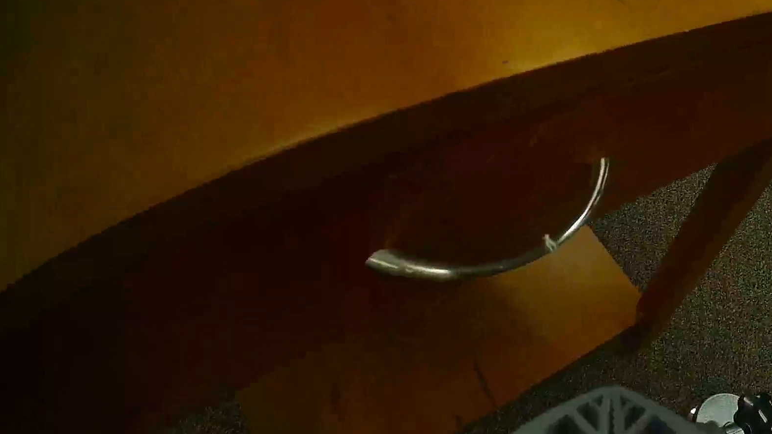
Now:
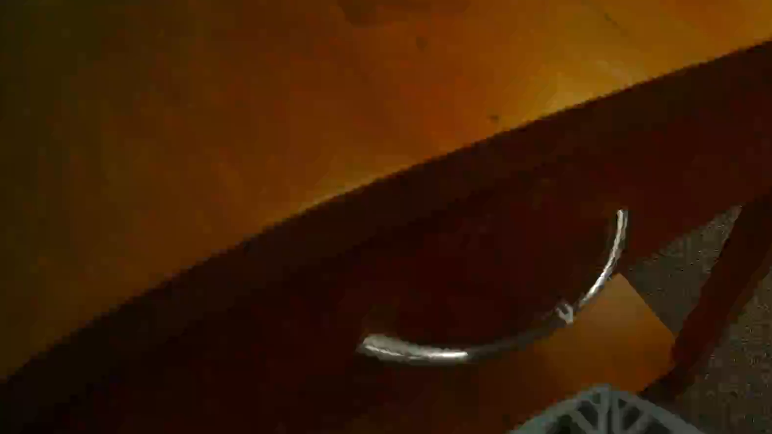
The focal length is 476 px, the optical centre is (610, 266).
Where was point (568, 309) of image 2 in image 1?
[551, 242]
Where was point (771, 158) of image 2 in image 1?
[742, 124]
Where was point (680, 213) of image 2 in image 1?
[656, 168]
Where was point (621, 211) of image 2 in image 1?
[604, 159]
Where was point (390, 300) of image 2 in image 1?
[398, 220]
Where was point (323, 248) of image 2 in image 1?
[352, 164]
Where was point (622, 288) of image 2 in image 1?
[590, 242]
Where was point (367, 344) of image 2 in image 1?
[374, 257]
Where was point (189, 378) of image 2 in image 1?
[214, 277]
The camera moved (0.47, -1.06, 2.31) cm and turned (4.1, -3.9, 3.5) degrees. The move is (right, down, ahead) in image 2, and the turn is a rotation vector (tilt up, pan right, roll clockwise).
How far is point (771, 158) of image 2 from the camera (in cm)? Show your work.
Same point in image 1: (742, 124)
Lens distortion: small
Without the rotation = (742, 124) rotated by (-4.1, 3.9, -3.5) degrees = (767, 149)
Shift in y = 149 - 158 = -9 px, too small to triangulate
Estimated depth ≈ 25.5 cm
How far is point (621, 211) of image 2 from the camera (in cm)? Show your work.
Same point in image 1: (604, 159)
Lens distortion: small
Without the rotation = (604, 159) rotated by (-4.1, 3.9, -3.5) degrees = (631, 194)
Shift in y = 194 - 211 = -17 px
Pixels from centre = 194 - 266 = -72 px
Depth = (focal length · move down - pixels from centre · move ahead) / shift = (476 · (-1.06) - (-72) · 2.31) / (-17) = (-504.56 - (-166.32)) / (-17) = -338.24 / (-17) = 19.9 cm
